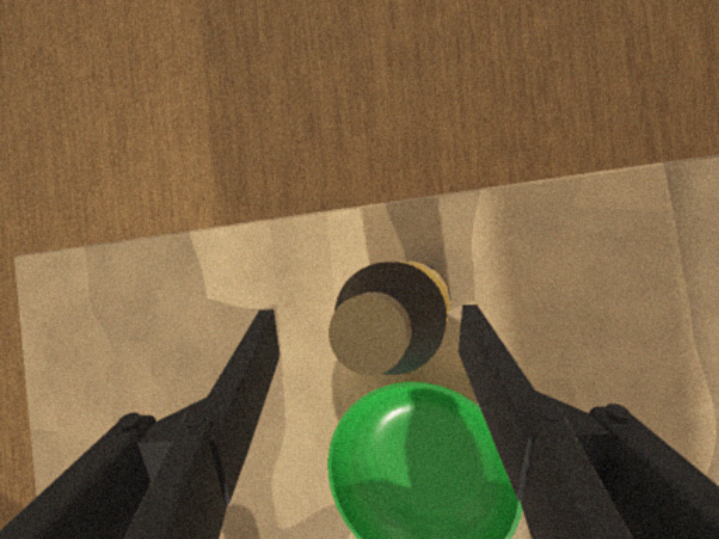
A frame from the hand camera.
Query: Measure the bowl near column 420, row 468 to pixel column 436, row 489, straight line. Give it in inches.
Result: 0.7
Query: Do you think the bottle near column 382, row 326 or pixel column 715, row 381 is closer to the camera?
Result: bottle near column 382, row 326
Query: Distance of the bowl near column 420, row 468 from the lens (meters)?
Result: 0.270
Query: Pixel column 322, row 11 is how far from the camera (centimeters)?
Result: 112.7
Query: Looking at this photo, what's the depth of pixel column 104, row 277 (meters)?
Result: 0.346
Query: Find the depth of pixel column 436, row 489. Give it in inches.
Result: 10.5
